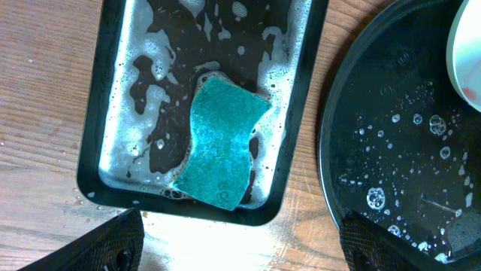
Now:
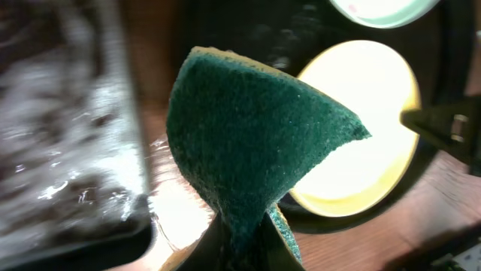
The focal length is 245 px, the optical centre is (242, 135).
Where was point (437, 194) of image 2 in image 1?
out of view
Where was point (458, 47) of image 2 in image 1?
out of view
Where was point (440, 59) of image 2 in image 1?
out of view
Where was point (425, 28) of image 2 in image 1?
out of view
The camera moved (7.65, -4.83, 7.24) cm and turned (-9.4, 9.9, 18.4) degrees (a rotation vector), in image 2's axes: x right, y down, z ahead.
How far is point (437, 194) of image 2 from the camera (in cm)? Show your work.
In image 1: out of view, so can't triangulate
Depth by eye ≈ 37.6 cm
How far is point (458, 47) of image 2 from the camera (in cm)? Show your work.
In image 1: out of view, so can't triangulate
Depth by eye ≈ 32.3 cm
